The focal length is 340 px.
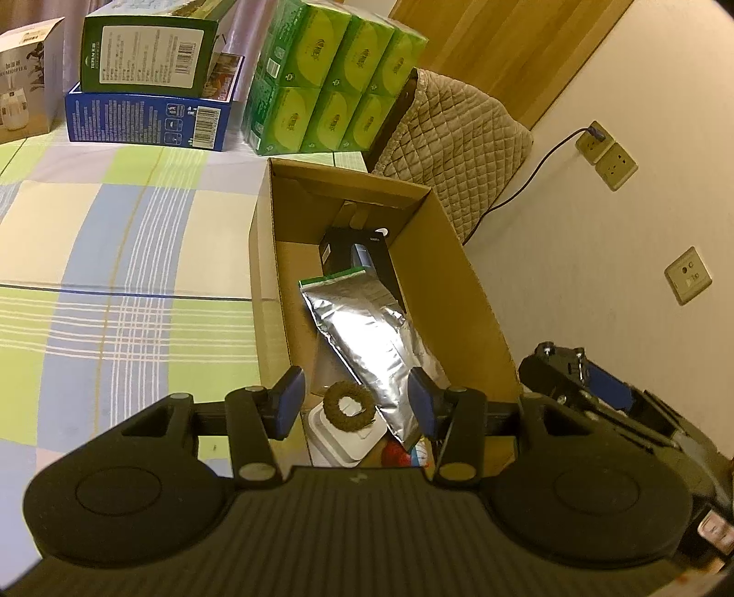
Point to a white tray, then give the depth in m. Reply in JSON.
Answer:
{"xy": [344, 436], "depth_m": 0.273}

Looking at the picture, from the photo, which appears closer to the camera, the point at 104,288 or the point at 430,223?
the point at 104,288

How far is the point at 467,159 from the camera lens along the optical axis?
773mm

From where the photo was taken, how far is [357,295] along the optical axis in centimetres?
35.5

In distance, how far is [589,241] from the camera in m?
0.659

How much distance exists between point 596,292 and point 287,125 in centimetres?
72.2

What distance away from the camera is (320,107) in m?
0.499

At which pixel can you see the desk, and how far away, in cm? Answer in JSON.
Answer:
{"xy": [115, 257], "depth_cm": 33.0}

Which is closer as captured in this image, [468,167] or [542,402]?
[542,402]

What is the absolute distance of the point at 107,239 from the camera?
0.335 meters

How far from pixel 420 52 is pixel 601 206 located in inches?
20.53

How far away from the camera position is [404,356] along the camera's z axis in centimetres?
33.0

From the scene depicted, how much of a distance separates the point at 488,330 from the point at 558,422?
269 millimetres

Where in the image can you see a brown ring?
[349, 404]

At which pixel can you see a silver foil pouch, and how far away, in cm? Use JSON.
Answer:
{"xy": [367, 340], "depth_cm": 33.0}

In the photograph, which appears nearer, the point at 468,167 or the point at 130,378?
the point at 130,378

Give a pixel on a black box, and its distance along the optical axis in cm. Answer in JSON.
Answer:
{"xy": [358, 257], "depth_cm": 41.9}

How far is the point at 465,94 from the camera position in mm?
637

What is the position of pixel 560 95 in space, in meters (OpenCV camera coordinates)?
(0.541, -0.523, 0.687)

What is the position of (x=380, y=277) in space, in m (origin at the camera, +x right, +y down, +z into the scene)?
(0.028, -0.018, 0.417)

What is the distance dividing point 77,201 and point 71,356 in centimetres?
22.1

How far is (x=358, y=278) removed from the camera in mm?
377
